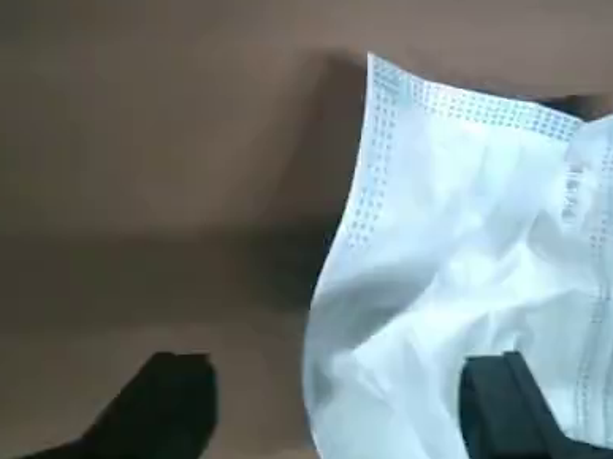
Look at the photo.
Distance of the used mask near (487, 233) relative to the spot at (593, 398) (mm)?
73 mm

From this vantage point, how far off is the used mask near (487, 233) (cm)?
17.9 cm

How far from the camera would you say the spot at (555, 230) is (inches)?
7.1 in

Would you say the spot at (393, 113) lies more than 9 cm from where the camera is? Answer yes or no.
yes

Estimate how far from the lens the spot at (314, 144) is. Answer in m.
0.187 m

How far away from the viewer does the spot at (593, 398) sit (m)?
0.201 m

